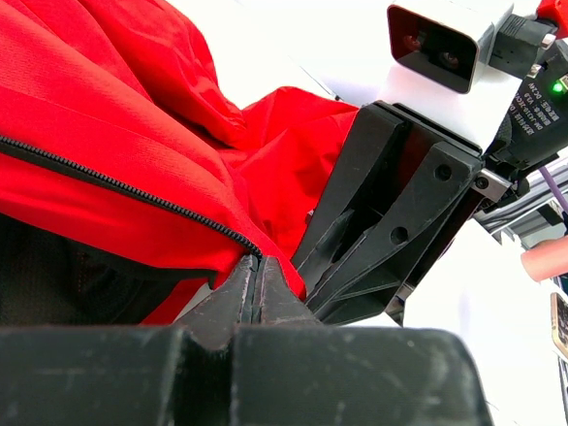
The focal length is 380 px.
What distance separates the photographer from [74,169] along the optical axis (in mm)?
144

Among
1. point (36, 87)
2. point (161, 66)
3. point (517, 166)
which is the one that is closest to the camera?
point (36, 87)

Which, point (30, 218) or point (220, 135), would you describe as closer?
point (30, 218)

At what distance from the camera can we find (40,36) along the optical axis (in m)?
0.154

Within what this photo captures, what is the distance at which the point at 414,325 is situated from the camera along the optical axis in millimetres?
477

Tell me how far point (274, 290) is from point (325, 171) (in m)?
0.300

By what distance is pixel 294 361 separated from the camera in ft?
0.106

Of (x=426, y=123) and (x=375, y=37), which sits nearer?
(x=426, y=123)

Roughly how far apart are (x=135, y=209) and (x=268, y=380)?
143 millimetres

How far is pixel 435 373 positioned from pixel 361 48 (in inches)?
26.96

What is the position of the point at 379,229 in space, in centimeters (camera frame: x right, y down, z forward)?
(4.5, 0.8, 18.1)

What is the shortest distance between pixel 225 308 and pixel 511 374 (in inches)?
24.44

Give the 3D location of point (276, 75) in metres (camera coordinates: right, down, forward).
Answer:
(-0.011, -0.204, 0.567)

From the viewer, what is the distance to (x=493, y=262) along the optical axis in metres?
0.712

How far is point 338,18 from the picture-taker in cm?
62.3

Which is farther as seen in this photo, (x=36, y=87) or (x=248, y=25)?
(x=248, y=25)

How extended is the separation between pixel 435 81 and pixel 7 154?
7.30 inches

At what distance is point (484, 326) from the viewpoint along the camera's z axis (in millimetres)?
578

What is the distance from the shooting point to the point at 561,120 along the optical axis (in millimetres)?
210

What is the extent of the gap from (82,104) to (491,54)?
0.172m

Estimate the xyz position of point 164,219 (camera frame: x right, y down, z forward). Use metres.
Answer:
(-0.051, 0.003, 0.161)

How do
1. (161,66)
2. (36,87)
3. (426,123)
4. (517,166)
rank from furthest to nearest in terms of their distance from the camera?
(161,66) → (517,166) → (426,123) → (36,87)

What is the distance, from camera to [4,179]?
0.147 m
